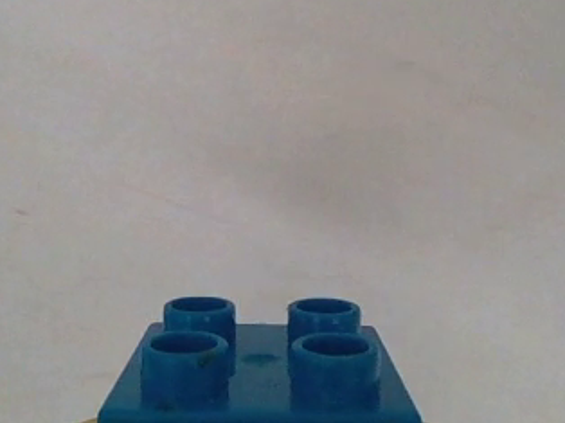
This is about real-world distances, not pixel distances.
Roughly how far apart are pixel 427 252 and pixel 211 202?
5.3 centimetres

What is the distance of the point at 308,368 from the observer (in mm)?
74

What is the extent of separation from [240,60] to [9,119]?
0.198 feet

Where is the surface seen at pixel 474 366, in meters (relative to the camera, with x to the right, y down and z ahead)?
(0.045, 0.037, 0.170)

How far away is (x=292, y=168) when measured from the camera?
0.560 ft

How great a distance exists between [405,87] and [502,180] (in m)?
0.031

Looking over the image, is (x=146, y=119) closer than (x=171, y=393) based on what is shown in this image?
No

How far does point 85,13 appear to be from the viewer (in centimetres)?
17.3

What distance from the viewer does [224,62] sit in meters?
0.171

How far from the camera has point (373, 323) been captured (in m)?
0.171

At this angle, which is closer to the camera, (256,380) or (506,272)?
(256,380)

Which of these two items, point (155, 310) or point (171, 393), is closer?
point (171, 393)

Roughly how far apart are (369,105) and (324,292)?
46 millimetres

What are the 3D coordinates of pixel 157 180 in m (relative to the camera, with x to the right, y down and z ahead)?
(-0.031, -0.008, 0.173)

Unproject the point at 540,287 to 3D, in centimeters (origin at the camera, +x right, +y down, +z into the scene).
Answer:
(6.0, 1.8, 16.8)

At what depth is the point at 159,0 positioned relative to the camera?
0.561 feet

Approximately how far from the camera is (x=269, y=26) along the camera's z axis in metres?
0.169

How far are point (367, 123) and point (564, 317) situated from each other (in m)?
0.064

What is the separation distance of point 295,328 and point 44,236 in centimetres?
10.3

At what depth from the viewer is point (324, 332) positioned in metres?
0.092

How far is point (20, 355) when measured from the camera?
0.178 m
